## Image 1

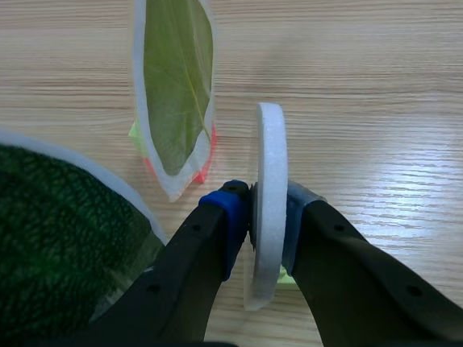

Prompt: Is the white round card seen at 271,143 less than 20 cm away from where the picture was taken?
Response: yes

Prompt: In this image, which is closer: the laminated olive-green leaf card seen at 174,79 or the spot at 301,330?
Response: Comparing how far the laminated olive-green leaf card seen at 174,79 and the spot at 301,330 are from the camera, the nearer is the laminated olive-green leaf card seen at 174,79.

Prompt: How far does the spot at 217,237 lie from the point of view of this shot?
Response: The camera sees the spot at 217,237 at a depth of 11.9 cm.

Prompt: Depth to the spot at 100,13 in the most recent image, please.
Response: The spot at 100,13 in the most recent image appears at a camera distance of 27.7 cm.

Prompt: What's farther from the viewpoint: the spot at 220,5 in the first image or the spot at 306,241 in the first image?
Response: Of the spot at 220,5 in the first image and the spot at 306,241 in the first image, the one with the larger depth is the spot at 220,5 in the first image.

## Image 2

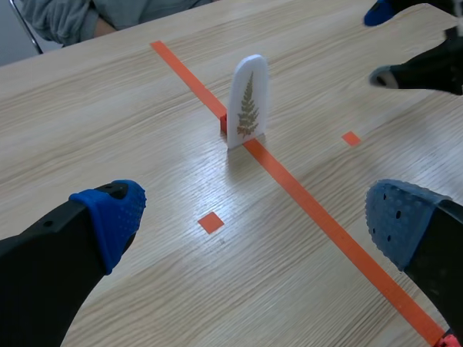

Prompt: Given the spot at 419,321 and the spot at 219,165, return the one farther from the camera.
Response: Out of the spot at 419,321 and the spot at 219,165, the one further from the camera is the spot at 219,165.

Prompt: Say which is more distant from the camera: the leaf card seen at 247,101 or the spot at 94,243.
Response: Depth comparison of the leaf card seen at 247,101 and the spot at 94,243: the farther is the leaf card seen at 247,101.

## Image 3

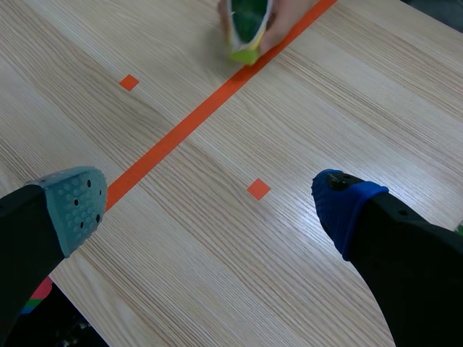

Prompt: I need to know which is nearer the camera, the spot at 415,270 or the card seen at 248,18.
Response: Comparing how far the spot at 415,270 and the card seen at 248,18 are from the camera, the nearer is the spot at 415,270.

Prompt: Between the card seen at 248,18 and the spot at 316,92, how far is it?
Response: Between the spot at 316,92 and the card seen at 248,18, the distance is 12.6 cm.

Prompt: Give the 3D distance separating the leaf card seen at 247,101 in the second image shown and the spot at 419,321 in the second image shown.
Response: In the real scene, the leaf card seen at 247,101 in the second image shown and the spot at 419,321 in the second image shown are separated by 27.1 cm, point to point.

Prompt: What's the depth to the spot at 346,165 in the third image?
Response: The spot at 346,165 in the third image lies at roughly 33.3 cm from the camera.

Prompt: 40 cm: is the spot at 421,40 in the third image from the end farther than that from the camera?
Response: no

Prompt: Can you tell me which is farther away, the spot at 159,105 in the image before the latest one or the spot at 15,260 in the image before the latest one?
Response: Checking the spot at 159,105 in the image before the latest one against the spot at 15,260 in the image before the latest one, the farther from the camera turns out to be the spot at 159,105 in the image before the latest one.

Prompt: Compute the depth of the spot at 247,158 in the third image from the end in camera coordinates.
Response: The distance between the lens and the spot at 247,158 in the third image from the end is 19.0 cm.

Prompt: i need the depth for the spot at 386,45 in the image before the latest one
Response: The camera sees the spot at 386,45 in the image before the latest one at a depth of 51.7 cm.

